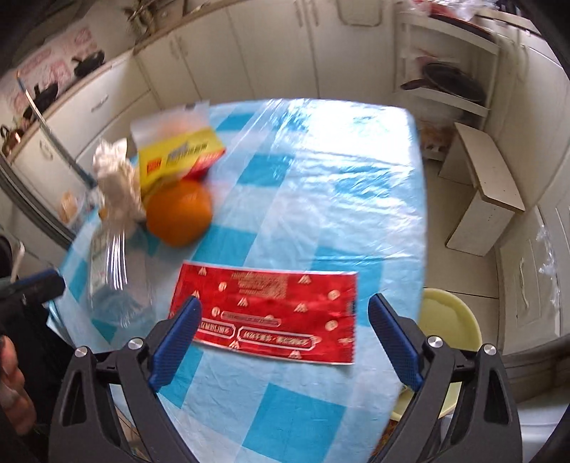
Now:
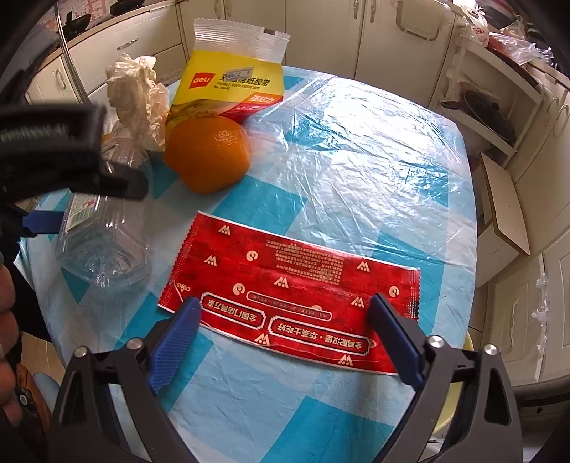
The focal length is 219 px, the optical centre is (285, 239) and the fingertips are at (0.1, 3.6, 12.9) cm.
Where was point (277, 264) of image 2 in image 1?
[240, 289]
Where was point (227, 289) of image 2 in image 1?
[208, 313]
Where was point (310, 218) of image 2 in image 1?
[260, 248]
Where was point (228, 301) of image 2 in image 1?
[209, 321]
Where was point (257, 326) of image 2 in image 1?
[230, 336]
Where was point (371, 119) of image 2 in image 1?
[311, 139]
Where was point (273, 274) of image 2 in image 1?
[237, 297]
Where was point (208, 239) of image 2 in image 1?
[192, 280]
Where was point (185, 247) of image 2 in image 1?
[177, 289]
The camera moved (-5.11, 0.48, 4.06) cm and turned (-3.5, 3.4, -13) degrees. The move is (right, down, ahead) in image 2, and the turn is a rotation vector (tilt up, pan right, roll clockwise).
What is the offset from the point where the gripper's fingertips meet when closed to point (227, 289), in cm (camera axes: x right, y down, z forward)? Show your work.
In image 1: (208, 313)
Lens distortion: too large to triangulate
Depth by eye ≈ 12.4 cm
Right of the camera = (x − centre x) × depth ÷ focal length = (227 − 285) × 12.4 ÷ 219 = -3.3 cm
Down from the camera = (y − centre y) × depth ÷ focal length = (289 − 239) × 12.4 ÷ 219 = 2.8 cm
Offset = (right, down, depth) − fingertips = (-3.3, 2.8, 12.4) − (0.1, 3.6, 12.9) = (-3.4, -0.8, -0.5) cm
If I closed now, would that point be between the fingertips? maybe
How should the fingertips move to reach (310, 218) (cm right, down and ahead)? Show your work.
In image 1: (260, 248)
Lens distortion: small
With the camera's turn undone = (260, 248) rotated by (3.5, -3.4, 13) degrees = (247, 227)
Parallax in x = 247 − 310 = -63 px
Pixels from centre = 247 − 285 = -38 px
Depth = (focal length × move right − pixels from centre × move ahead) ÷ parallax = (219 × (-5.11) − (-38) × 4.06) ÷ (-63) = (-1119.09 − (-154.28)) ÷ (-63) = -964.81 ÷ (-63) = 15.3 cm
Right of the camera = (x − centre x) × depth ÷ focal length = (310 − 285) × 15.3 ÷ 219 = 1.7 cm
Down from the camera = (y − centre y) × depth ÷ focal length = (218 − 239) × 15.3 ÷ 219 = -1.5 cm
Offset = (right, down, depth) − fingertips = (1.7, -1.5, 15.3) − (0.1, 3.6, 12.9) = (1.6, -5.1, 2.4) cm
If I closed now, would that point be between the fingertips? no
